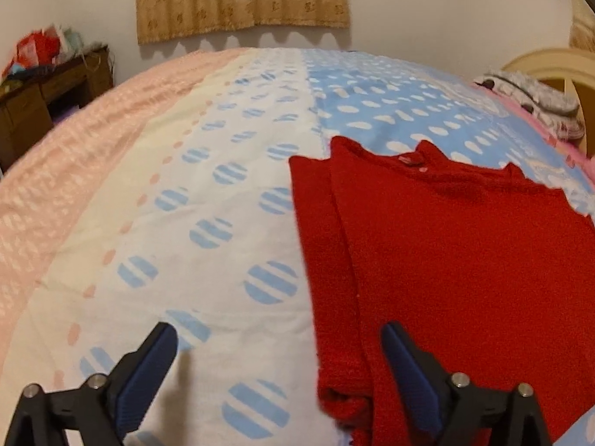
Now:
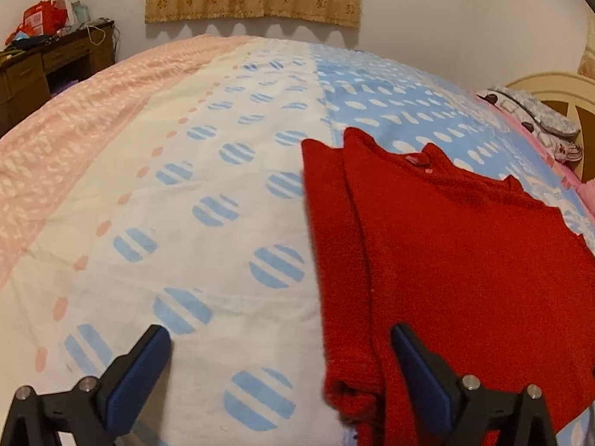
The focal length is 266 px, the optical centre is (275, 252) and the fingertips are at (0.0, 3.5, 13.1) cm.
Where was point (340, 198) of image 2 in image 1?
[328, 210]
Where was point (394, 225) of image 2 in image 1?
[382, 233]
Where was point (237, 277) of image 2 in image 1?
[232, 296]
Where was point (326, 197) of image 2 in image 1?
[314, 210]
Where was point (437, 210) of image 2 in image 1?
[430, 211]
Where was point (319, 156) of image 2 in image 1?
[306, 170]
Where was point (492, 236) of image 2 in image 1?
[492, 230]
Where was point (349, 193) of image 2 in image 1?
[336, 203]
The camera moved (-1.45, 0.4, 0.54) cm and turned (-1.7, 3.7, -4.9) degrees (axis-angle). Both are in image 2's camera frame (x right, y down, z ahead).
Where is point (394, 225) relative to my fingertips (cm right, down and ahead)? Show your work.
Same point in image 1: (382, 233)
Lens distortion: too large to triangulate
Depth ≈ 13.9 cm
Right of the camera ≈ 6.7 cm
Down from the camera ≈ -1.5 cm
From the fingertips = (right, down, depth) − fingertips = (6.7, -1.5, 13.9) − (0.0, 3.5, 13.1) = (6.7, -5.0, 0.8) cm
Is that point where the fingertips would close? no
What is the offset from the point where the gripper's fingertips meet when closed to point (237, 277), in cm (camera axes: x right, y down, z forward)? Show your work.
Same point in image 1: (232, 296)
Lens distortion: small
With the camera's turn undone = (232, 296) rotated by (1.7, -3.7, 4.9) degrees = (211, 284)
Shift in x = 211 − 237 = -26 px
Pixels from centre = 211 − 275 = -64 px
Depth = (focal length × move right − pixels from centre × move ahead) / shift = (266 × (-1.45) − (-64) × 0.54) / (-26) = (-385.7 − (-34.56)) / (-26) = -351.14 / (-26) = 13.5 cm
Right of the camera = (x − centre x) × depth / focal length = (237 − 275) × 13.5 / 266 = -1.9 cm
Down from the camera = (y − centre y) × depth / focal length = (277 − 252) × 13.5 / 266 = 1.3 cm
From the fingertips = (right, down, depth) − fingertips = (-1.9, 1.3, 13.5) − (0.0, 3.5, 13.1) = (-1.9, -2.2, 0.4) cm
Is that point where the fingertips would close? no
